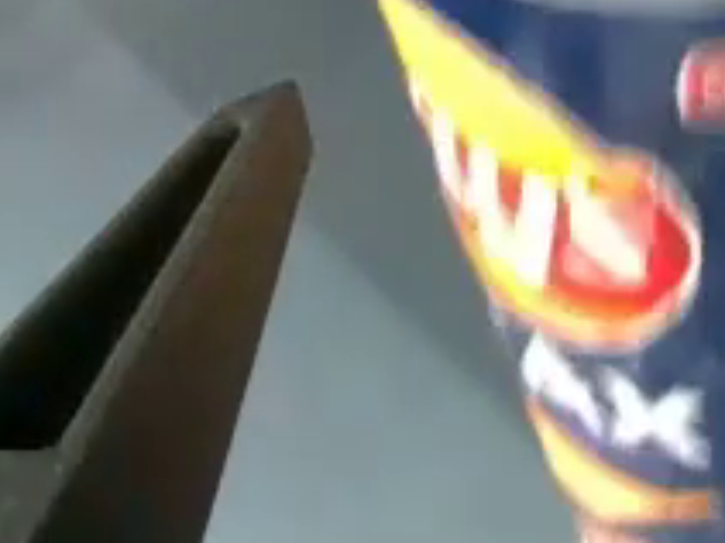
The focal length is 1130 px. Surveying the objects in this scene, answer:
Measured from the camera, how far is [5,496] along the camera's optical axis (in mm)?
84

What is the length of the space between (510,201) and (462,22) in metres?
0.023

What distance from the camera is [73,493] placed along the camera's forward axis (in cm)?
8.5

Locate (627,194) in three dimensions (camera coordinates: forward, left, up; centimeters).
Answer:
(9.8, -2.3, 0.7)

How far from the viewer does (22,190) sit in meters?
0.369

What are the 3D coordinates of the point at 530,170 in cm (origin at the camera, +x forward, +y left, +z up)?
(10.2, -1.5, 0.9)

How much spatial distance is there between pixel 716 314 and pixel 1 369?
6.3 centimetres

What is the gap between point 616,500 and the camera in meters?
0.166

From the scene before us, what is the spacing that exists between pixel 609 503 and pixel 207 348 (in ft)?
0.281

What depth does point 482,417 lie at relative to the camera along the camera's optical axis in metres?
0.287

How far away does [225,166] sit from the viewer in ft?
0.370

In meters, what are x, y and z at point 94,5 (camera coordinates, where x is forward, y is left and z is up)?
(0.412, 0.086, 0.091)

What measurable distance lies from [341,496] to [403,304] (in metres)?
0.054

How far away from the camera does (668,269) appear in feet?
0.348

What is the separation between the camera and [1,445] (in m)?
0.092

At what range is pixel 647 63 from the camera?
0.272 feet
